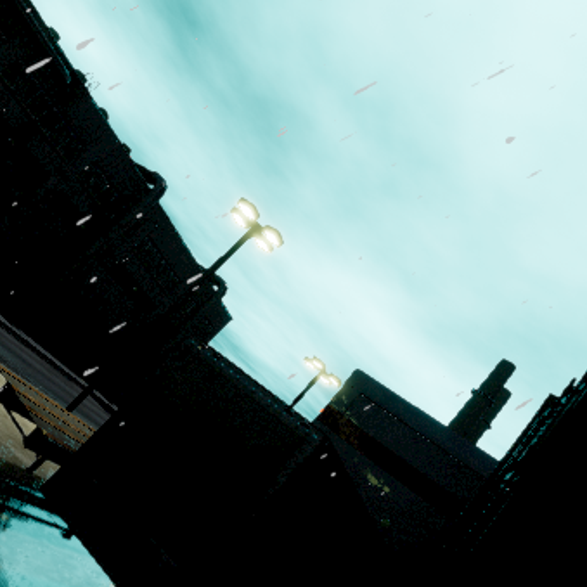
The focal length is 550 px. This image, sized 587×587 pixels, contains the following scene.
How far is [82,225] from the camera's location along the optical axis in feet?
144

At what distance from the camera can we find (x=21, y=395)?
9455 mm

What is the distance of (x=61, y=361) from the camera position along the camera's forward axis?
156ft

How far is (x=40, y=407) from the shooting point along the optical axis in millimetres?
9856

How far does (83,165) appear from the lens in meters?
41.9

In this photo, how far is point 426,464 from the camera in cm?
2485

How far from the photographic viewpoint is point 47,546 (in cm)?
939

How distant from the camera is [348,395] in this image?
2783 centimetres

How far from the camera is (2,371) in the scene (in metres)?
9.72
